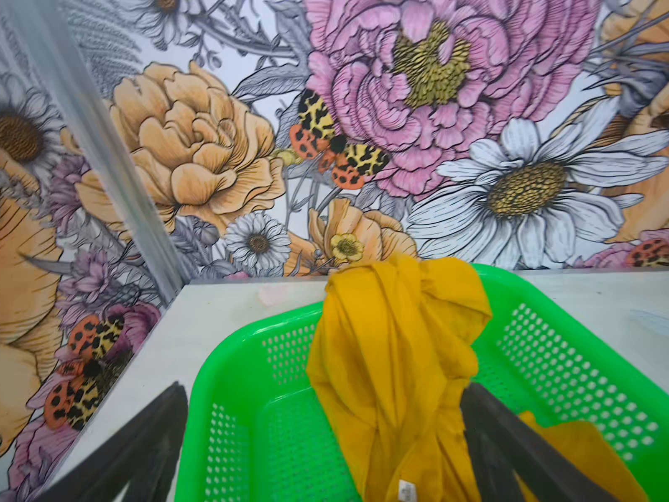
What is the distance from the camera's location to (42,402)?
0.348m

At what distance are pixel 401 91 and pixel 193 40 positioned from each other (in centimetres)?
28.1

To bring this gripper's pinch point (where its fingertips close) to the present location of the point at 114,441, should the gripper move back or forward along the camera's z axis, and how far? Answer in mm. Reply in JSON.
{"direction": "back", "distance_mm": 26}

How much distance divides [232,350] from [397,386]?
18.0 centimetres

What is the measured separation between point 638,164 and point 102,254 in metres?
0.794

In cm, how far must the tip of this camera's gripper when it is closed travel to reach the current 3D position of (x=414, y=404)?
22.1

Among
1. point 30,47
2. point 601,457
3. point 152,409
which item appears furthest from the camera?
point 30,47

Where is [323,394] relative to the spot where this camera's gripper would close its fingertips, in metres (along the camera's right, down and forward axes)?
(-0.010, 0.114, 0.251)

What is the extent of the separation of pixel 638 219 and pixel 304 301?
1.738 feet

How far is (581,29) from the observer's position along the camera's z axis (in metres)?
0.324

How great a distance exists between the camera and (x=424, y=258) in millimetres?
515

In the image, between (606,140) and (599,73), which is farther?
(606,140)

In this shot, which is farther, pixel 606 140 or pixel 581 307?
pixel 581 307

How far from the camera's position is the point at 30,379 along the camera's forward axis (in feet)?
1.107

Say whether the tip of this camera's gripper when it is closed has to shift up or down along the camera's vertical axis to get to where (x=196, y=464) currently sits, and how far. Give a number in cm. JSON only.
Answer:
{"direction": "down", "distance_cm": 11.3}

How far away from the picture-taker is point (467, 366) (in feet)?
1.089

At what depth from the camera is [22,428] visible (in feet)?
1.078

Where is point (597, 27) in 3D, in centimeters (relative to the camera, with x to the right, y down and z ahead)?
(29.8, -23.6, 32.2)

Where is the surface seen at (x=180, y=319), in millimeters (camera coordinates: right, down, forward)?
(-265, 109, 478)

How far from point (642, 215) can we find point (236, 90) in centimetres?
62.5

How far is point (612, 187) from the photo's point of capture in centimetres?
41.8

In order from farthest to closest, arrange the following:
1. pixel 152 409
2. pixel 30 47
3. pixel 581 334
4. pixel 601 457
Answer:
1. pixel 30 47
2. pixel 581 334
3. pixel 601 457
4. pixel 152 409

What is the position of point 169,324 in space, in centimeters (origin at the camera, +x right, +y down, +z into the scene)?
(-28.1, 11.6, 47.2)

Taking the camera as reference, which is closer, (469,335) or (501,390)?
(501,390)

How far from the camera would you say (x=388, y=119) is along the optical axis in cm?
39.3

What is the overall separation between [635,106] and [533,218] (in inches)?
6.53

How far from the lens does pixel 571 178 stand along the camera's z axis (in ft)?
1.366
